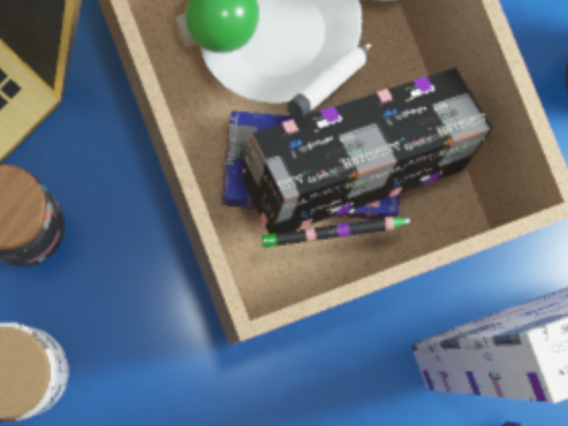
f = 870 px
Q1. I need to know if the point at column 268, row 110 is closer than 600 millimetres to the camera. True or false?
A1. false

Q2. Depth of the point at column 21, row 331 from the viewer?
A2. Estimated at 740 millimetres.

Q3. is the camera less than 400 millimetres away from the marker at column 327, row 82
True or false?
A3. false

